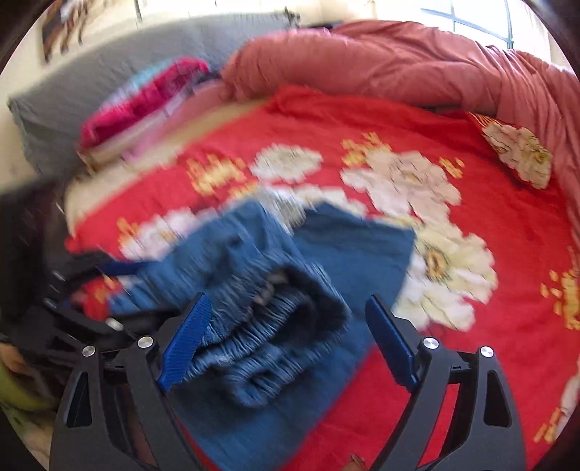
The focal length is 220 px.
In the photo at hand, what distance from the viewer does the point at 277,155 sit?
358 millimetres

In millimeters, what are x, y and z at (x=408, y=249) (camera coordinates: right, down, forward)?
(101, 9, 167)

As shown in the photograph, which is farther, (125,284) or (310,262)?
(125,284)

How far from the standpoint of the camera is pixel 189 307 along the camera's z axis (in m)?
0.09

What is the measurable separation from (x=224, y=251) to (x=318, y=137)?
32.7cm

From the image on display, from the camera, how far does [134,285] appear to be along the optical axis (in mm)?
147

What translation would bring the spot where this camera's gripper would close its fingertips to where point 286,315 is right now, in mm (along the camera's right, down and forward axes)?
(-2, 6, -12)

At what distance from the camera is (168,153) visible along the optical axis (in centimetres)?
50.3

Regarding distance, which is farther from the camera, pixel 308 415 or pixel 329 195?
pixel 329 195

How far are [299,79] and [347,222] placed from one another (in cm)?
54.9

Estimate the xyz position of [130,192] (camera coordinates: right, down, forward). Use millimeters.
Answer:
(-305, -90, 346)

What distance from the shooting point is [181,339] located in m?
0.07

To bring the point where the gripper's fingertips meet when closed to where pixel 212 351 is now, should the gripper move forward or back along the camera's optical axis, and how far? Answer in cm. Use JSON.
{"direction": "back", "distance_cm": 1.9}

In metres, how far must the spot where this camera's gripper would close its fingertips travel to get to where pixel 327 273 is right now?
0.05

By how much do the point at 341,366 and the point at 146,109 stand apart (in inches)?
34.19

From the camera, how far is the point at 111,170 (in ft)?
1.67

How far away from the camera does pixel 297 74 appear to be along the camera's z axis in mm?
511

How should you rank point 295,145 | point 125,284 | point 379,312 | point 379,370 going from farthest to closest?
point 295,145 > point 125,284 > point 379,370 > point 379,312

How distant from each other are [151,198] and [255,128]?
0.917ft

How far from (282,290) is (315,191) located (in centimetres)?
18.5

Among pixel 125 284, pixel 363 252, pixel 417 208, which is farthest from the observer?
pixel 417 208

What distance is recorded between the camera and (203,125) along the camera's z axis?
0.62 meters

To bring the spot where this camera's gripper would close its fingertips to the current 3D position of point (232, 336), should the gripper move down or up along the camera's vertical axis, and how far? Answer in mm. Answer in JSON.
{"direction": "down", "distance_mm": 19}

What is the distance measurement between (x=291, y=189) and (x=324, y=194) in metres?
0.04

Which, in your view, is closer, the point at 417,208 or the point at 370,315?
the point at 370,315

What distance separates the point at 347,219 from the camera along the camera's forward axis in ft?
0.64

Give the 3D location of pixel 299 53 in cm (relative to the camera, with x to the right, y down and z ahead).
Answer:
(3.3, -51.4, 46.0)
